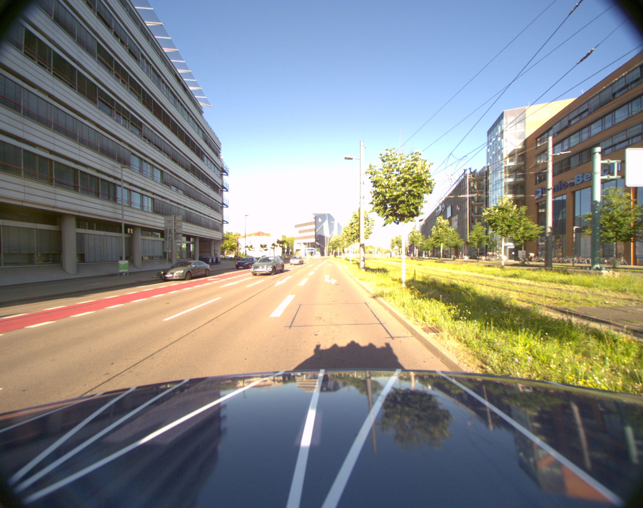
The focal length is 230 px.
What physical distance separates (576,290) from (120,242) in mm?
30433

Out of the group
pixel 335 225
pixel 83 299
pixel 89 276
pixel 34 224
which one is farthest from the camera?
pixel 335 225

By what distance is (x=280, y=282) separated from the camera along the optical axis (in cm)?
1375

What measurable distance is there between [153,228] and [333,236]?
47.9 meters

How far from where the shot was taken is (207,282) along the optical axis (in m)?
15.3

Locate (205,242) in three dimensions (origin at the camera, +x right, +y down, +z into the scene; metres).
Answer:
(-22.57, -2.61, 43.50)

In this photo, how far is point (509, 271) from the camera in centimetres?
1801

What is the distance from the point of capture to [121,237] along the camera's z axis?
17733 millimetres

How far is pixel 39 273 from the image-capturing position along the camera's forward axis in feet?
43.3

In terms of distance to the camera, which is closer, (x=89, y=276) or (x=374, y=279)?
(x=374, y=279)

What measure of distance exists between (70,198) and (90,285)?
558cm

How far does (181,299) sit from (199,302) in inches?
57.5

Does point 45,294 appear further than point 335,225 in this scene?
No

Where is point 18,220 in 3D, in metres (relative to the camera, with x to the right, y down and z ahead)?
(-16.98, -1.98, 12.61)

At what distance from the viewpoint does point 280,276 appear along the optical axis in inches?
695

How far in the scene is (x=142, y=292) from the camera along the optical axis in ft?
38.6

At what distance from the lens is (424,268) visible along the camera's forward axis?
80.2 ft

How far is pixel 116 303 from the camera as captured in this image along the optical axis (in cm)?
896

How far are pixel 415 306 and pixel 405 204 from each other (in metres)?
3.92

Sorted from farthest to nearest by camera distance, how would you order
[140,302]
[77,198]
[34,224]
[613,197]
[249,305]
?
[613,197] → [77,198] → [34,224] → [140,302] → [249,305]

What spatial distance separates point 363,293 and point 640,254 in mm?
37116

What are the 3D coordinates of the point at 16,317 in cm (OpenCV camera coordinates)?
(-974, 193, 718)
